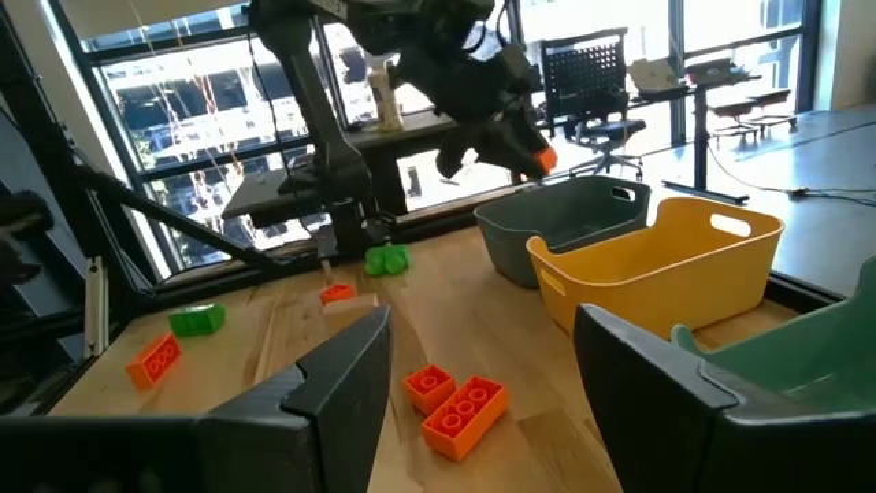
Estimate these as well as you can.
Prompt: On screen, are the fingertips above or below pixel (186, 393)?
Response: above

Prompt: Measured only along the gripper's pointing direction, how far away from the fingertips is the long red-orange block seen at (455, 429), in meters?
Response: 0.152 m

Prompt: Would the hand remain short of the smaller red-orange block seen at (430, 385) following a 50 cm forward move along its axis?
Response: no

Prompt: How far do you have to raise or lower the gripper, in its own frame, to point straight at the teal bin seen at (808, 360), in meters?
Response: down 0.125 m

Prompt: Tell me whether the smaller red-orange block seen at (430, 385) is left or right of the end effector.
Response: left

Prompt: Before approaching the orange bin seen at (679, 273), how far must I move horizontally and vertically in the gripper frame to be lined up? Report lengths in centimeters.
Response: right 17.3 cm / down 8.4 cm

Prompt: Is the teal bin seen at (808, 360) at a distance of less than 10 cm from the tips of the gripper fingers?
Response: no

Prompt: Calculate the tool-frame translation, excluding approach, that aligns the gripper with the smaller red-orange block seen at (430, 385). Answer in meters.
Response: left 0.024 m / down 0.182 m

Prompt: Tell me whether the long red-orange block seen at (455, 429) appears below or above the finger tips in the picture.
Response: below

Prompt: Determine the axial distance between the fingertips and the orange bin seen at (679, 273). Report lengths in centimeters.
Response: 22.3 cm

